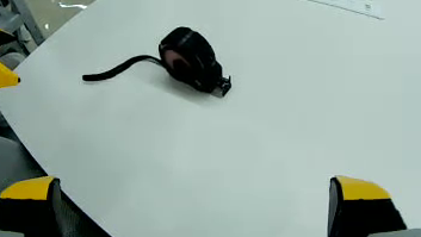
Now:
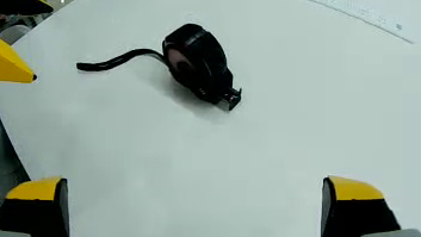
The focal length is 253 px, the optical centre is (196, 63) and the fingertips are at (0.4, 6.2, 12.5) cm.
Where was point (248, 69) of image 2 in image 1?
[239, 62]
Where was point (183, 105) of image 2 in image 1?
[182, 98]
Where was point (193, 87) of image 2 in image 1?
[190, 81]
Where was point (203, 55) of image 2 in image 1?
[195, 51]
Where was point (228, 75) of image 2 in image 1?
[218, 67]
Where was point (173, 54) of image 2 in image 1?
[169, 54]
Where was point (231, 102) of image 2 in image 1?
[223, 89]
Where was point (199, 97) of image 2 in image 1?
[196, 88]
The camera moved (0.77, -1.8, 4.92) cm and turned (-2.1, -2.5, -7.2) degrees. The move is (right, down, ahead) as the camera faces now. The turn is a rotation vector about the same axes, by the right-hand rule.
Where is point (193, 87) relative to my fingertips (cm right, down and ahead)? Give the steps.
Same point in image 1: (190, 81)
Lens distortion: small
Without the rotation = (190, 81) rotated by (2.1, 2.5, 7.2) degrees = (199, 72)
Disparity in y = 72 - 87 = -15 px
Pixels from centre = 72 - 63 = 9 px
Depth = (focal length * move down - pixels from centre * move ahead) / disparity = (253 * (-1.8) - 9 * 4.92) / (-15) = (-455.4 - 44.28) / (-15) = -499.68 / (-15) = 33.3 cm
Right of the camera = (x - centre x) * depth / focal length = (193 - 196) * 33.3 / 253 = -0.4 cm
Down from the camera = (y - centre y) * depth / focal length = (87 - 63) * 33.3 / 253 = 3.2 cm
From the fingertips = (right, down, depth) - fingertips = (-0.4, 3.2, 33.3) - (0.4, 6.2, 12.5) = (-0.8, -3.0, 20.8) cm
Would the fingertips close on that exact spot? no
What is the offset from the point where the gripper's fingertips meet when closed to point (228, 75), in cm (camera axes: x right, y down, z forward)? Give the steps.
Same point in image 1: (218, 67)
Lens distortion: small
Without the rotation = (218, 67) rotated by (2.1, 2.5, 7.2) degrees = (229, 61)
Disparity in y = 61 - 75 = -14 px
Pixels from centre = 61 - 63 = -2 px
Depth = (focal length * move down - pixels from centre * move ahead) / disparity = (253 * (-1.8) - (-2) * 4.92) / (-14) = (-455.4 - (-9.84)) / (-14) = -445.56 / (-14) = 31.8 cm
Right of the camera = (x - centre x) * depth / focal length = (228 - 196) * 31.8 / 253 = 4.0 cm
Down from the camera = (y - centre y) * depth / focal length = (75 - 63) * 31.8 / 253 = 1.5 cm
From the fingertips = (right, down, depth) - fingertips = (4.0, 1.5, 31.8) - (0.4, 6.2, 12.5) = (3.6, -4.7, 19.3) cm
Would the fingertips close on that exact spot? no
